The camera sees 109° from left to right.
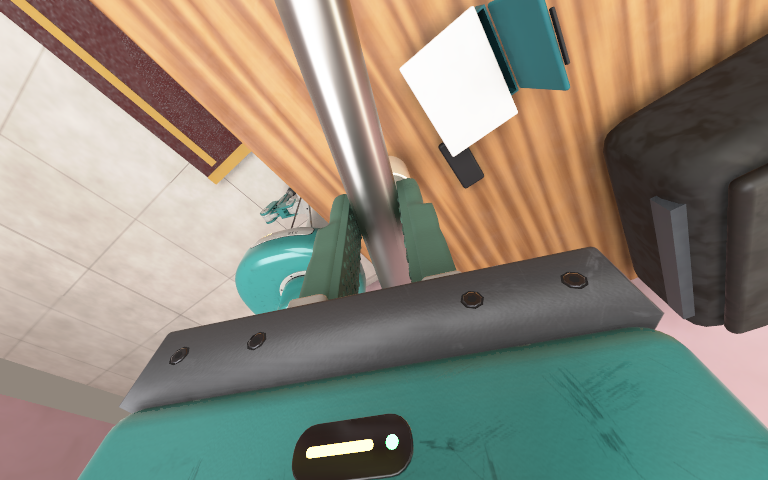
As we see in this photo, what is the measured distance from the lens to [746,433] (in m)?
0.033

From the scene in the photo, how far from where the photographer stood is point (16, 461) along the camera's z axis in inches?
99.04

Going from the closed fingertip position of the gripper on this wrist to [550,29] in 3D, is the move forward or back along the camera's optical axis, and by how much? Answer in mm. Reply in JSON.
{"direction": "forward", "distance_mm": 183}

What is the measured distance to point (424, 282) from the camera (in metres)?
0.066

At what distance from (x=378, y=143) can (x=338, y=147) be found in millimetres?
16

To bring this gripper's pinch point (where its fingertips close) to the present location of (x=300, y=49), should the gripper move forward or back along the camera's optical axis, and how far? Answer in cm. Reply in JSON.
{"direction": "back", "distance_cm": 5.9}

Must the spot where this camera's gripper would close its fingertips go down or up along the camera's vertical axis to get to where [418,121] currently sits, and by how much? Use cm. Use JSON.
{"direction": "up", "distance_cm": 20.8}

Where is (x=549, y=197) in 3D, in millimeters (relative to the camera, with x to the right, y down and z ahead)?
(387, -99, 646)

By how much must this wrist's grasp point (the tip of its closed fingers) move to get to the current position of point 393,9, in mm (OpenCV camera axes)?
(18, -339, 279)

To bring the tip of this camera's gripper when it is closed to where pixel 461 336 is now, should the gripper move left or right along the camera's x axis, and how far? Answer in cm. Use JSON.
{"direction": "right", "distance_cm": 1.8}

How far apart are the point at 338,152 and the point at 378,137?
0.69 inches

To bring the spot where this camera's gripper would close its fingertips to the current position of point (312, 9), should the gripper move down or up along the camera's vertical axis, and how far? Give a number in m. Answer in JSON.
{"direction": "up", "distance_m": 0.050}

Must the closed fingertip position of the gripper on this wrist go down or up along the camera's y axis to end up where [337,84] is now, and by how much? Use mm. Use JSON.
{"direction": "up", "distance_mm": 34}

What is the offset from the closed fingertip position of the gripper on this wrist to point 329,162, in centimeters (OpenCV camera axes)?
(-11.0, -14.0, 42.1)

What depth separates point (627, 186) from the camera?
53.5 cm

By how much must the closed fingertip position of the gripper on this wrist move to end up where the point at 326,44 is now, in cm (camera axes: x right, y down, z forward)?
(-1.5, -4.3, -6.2)

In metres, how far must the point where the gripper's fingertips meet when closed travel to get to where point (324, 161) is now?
0.459

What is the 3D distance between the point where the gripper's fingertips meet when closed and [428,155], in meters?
0.459

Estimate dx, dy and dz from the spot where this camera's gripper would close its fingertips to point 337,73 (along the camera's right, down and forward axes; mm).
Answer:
(-13, -36, -57)

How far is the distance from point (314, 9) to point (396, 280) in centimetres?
12.0
